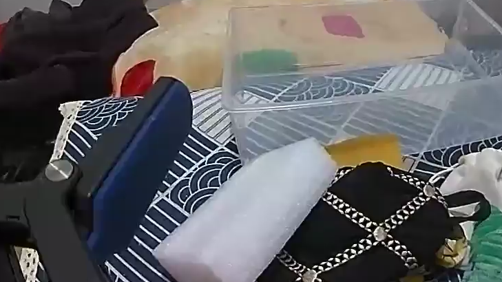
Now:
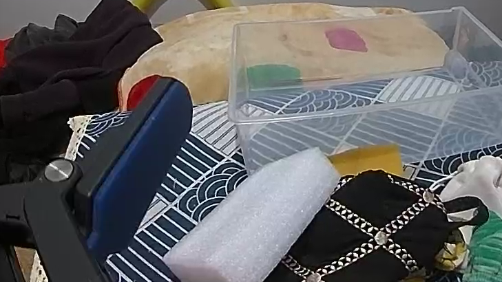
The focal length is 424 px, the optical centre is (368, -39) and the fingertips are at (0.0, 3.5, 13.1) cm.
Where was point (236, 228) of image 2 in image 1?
[230, 222]
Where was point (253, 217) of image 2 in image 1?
[247, 211]
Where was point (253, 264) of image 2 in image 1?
[247, 261]
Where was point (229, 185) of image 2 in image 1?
[223, 175]
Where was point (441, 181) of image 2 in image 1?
[441, 174]
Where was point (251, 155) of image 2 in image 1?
[246, 144]
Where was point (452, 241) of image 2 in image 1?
[452, 237]
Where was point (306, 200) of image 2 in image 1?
[303, 193]
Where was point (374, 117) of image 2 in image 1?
[373, 106]
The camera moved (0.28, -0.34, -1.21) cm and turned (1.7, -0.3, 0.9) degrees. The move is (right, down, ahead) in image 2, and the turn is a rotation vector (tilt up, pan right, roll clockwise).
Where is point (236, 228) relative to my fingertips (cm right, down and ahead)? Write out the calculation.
In image 1: (230, 222)
Lens distortion: too large to triangulate
Depth by eye ≈ 19.0 cm
Right of the camera ≈ -7.2 cm
Down from the camera ≈ 14.6 cm
Offset = (right, down, depth) − fingertips = (-7.2, 14.6, 19.0) − (0.0, 3.5, 13.1) = (-7.2, 11.1, 5.9) cm
Between the fingers? no
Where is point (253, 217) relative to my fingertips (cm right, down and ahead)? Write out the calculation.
In image 1: (247, 211)
Lens distortion: too large to triangulate
Depth by eye ≈ 20.0 cm
Right of the camera ≈ -6.5 cm
Down from the camera ≈ 14.4 cm
Offset = (right, down, depth) − fingertips = (-6.5, 14.4, 20.0) − (0.0, 3.5, 13.1) = (-6.5, 10.9, 6.9) cm
Between the fingers? no
